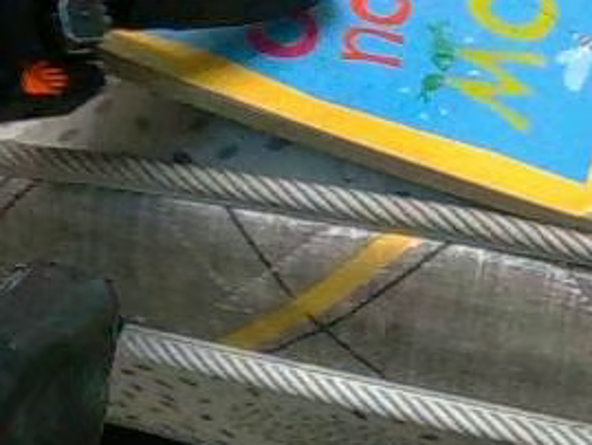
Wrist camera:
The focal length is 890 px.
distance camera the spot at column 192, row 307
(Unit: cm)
33.0 cm
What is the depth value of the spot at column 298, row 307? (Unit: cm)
31.2 cm
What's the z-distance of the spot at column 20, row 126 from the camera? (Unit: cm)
34.0 cm
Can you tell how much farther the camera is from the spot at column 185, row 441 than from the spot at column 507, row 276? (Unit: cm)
17.9 cm
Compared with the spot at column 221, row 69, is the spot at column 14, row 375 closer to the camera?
yes
